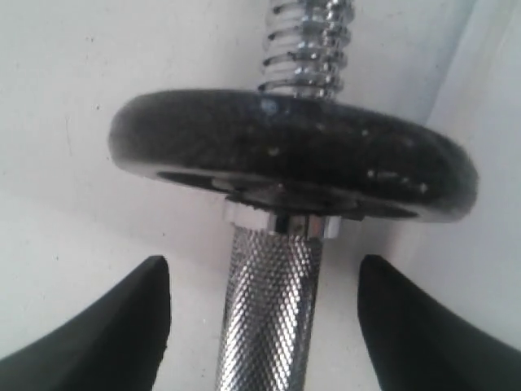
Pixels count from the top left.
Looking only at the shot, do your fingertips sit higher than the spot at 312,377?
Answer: yes
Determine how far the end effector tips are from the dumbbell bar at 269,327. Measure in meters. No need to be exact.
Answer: 0.02 meters
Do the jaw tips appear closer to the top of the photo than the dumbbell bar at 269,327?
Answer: yes
